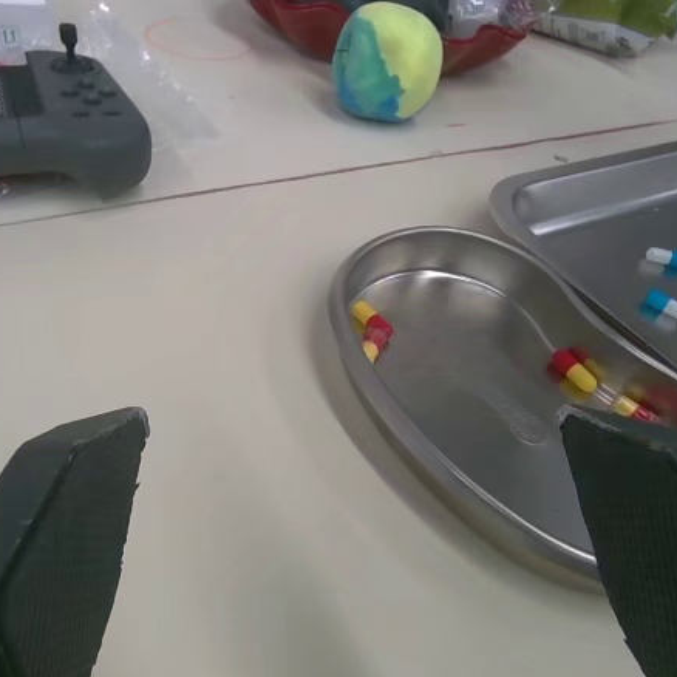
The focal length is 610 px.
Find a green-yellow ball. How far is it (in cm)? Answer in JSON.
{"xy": [387, 53], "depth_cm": 36.0}
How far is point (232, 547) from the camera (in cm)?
17.7
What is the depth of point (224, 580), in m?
0.170
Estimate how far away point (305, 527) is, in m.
0.185
